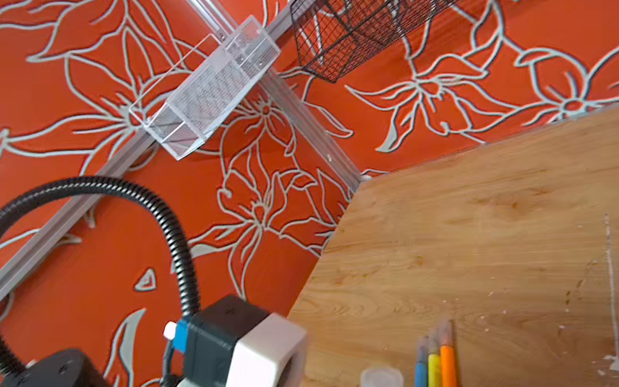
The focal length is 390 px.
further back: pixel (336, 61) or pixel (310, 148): Pixel (310, 148).
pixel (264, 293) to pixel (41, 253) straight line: 40.4 centimetres.
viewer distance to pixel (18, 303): 58.7 centimetres.
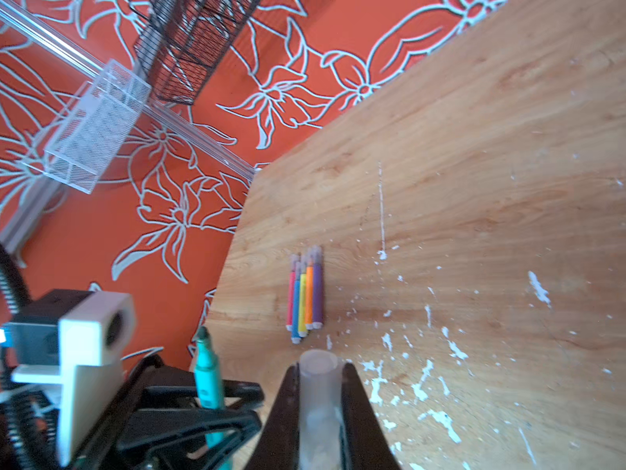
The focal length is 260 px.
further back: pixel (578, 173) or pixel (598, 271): Pixel (578, 173).
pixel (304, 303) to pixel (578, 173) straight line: 36.6 centimetres.
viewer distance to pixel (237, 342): 56.8 centimetres.
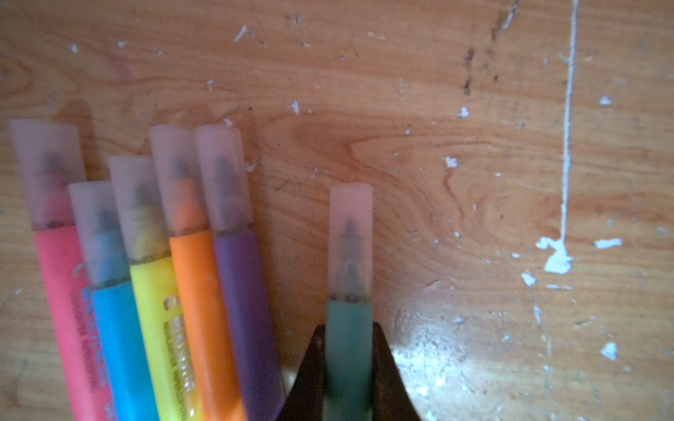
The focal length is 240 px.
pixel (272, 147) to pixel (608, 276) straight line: 14.6 centimetres.
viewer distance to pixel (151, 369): 8.6 centimetres.
